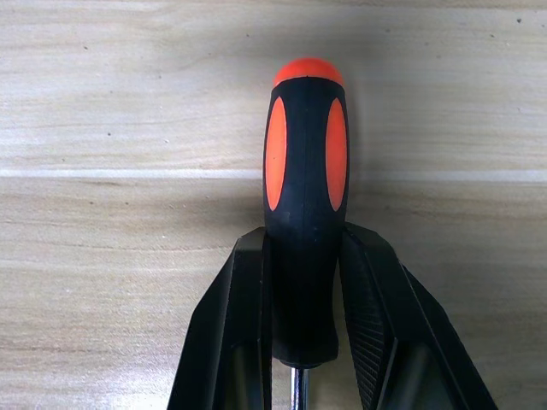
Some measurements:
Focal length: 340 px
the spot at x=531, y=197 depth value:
0.113 meters
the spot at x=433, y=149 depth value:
0.117 meters
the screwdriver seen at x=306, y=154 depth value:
0.086 meters
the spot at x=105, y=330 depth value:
0.105 meters
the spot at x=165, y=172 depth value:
0.115 meters
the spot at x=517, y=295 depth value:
0.106 meters
